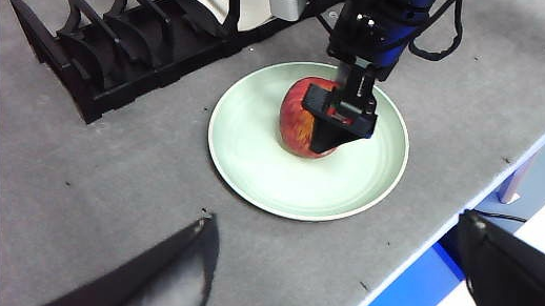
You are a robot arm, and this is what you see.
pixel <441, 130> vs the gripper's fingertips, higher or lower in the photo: Higher
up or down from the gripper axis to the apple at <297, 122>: Down
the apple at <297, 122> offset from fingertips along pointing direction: 30.2 cm
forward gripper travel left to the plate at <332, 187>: 30.2 cm
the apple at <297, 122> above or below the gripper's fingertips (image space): Above
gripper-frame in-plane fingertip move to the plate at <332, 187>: Left 0.6 cm, down 14.3 cm
